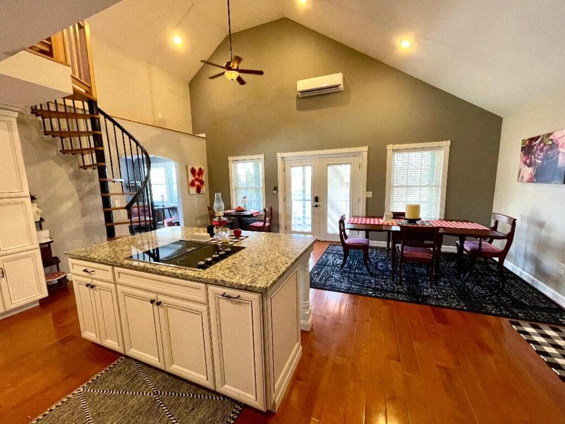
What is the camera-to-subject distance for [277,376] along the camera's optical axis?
146 centimetres

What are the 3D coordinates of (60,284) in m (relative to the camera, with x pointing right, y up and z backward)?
(-3.07, -1.00, -3.21)

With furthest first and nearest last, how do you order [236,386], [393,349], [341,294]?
[341,294] → [393,349] → [236,386]

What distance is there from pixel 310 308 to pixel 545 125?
3608mm

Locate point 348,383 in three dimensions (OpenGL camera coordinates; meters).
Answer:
(0.47, -1.21, -1.63)

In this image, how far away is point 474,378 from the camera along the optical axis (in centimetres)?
164

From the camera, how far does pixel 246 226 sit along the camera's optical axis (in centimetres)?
580

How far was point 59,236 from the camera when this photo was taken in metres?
3.26

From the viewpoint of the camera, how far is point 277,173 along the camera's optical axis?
5.49 meters

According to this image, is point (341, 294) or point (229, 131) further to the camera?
point (229, 131)

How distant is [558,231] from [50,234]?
20.7ft

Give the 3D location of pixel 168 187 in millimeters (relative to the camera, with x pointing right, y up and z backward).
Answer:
(-3676, 788, -7438)

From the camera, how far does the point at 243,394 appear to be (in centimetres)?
139

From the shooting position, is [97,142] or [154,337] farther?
[97,142]

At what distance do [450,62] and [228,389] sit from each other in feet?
14.7

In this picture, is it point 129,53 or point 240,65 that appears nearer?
point 129,53

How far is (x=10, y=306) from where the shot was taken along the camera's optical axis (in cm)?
245

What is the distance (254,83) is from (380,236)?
4399mm

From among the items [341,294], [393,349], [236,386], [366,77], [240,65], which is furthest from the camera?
[240,65]

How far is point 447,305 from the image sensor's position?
2557 millimetres

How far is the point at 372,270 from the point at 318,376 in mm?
2200

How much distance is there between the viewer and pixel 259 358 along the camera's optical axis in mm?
1291

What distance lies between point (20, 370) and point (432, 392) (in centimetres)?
306
